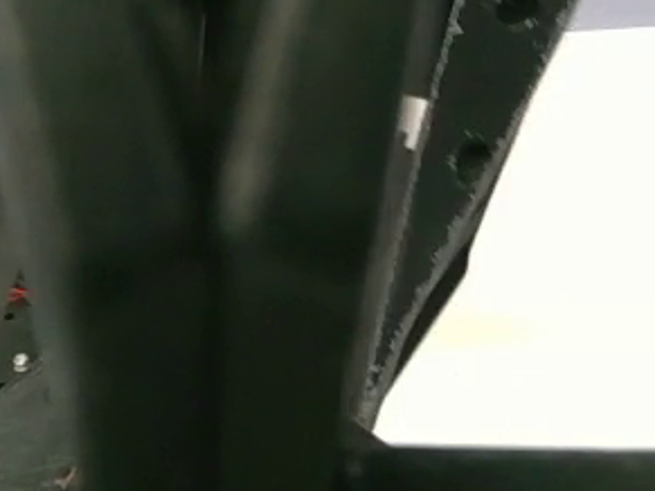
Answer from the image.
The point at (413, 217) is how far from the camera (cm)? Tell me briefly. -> 18.6 cm or so.
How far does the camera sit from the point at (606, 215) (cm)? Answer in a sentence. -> The point at (606, 215) sits about 59.0 cm away.
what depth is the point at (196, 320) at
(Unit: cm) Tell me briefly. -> Roughly 5.3 cm from the viewpoint.
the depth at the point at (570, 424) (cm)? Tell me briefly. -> About 48.9 cm.
